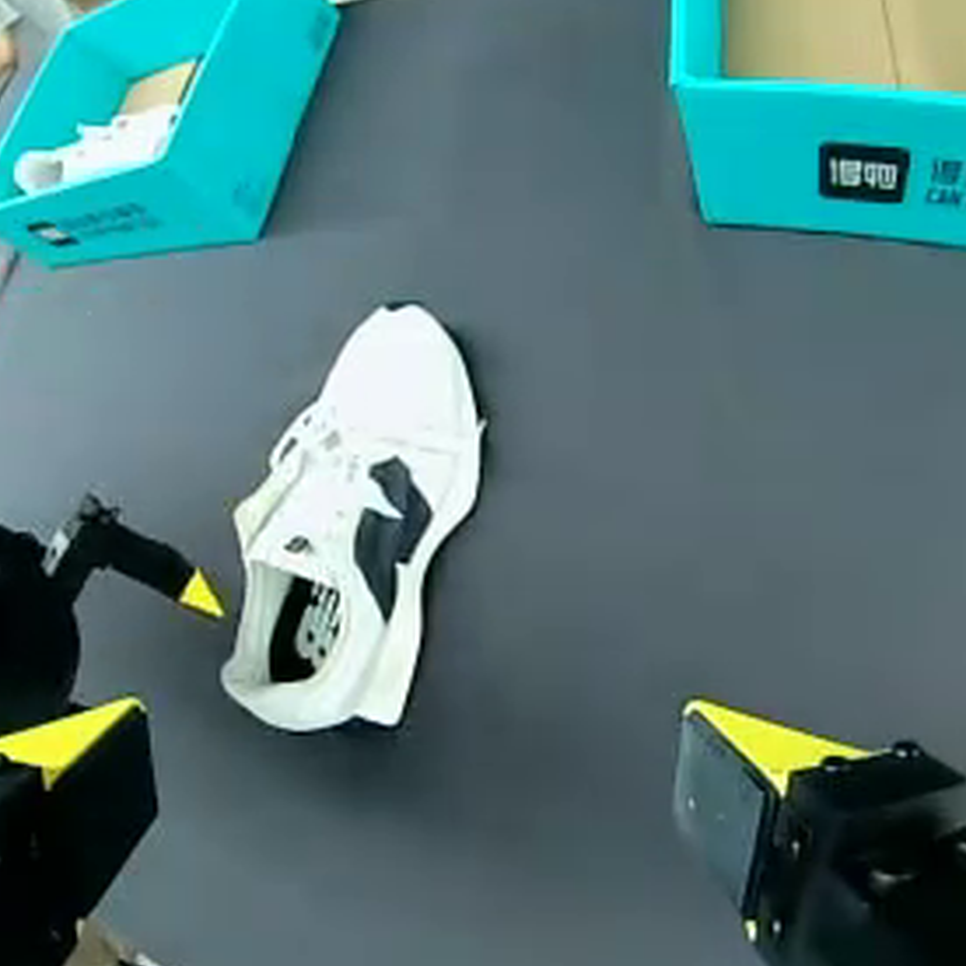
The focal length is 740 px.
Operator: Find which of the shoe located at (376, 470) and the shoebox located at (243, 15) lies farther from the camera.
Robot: The shoebox.
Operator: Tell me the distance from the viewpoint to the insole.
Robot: 46.3 cm.
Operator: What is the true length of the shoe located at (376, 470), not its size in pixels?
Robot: 28.4 cm.
